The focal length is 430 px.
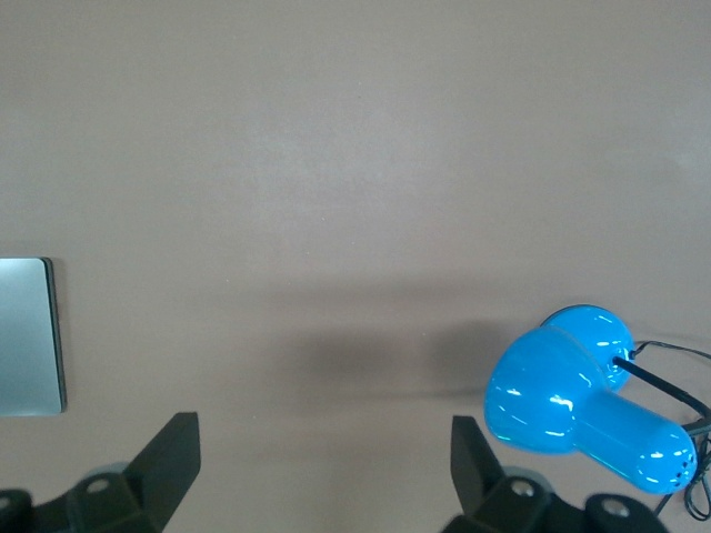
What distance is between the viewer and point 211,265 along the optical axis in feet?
1.822

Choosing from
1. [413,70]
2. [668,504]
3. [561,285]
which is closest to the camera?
[413,70]

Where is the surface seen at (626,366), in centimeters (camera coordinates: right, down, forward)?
(33.5, 12.4, 53.4)

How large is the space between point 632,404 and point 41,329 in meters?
0.659

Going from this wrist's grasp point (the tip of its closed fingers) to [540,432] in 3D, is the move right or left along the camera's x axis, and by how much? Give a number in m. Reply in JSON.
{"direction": "right", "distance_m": 0.156}

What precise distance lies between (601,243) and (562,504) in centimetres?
53.6

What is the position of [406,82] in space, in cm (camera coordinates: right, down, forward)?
(5.9, -23.0, 53.1)

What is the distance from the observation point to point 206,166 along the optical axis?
0.540m

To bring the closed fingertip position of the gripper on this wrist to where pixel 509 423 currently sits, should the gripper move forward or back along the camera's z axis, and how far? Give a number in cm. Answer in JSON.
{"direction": "forward", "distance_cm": 19.0}

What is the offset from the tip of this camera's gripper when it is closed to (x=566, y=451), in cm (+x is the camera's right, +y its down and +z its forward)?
(17.6, 8.6, 17.5)

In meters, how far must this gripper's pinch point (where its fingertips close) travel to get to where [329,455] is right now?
0.471

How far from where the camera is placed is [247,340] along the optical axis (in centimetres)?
56.8

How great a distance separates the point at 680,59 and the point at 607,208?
0.201 m

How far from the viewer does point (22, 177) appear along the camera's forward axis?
538 millimetres

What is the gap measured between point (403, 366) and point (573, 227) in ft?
0.947

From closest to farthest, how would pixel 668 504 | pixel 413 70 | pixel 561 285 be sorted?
pixel 413 70 < pixel 561 285 < pixel 668 504

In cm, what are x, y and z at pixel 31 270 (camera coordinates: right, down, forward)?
(-41.6, 0.3, 54.2)

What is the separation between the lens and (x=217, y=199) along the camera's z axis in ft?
1.788

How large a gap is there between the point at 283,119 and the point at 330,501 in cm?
51.8

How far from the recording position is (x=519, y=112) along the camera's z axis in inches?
21.18

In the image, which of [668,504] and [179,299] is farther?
[668,504]

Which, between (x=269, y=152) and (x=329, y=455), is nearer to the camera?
(x=269, y=152)

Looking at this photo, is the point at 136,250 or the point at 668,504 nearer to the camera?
the point at 136,250

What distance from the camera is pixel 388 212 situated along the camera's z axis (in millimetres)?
551

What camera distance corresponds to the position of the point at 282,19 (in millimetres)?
520

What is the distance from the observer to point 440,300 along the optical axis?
56.6 centimetres

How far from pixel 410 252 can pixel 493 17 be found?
12.07 inches
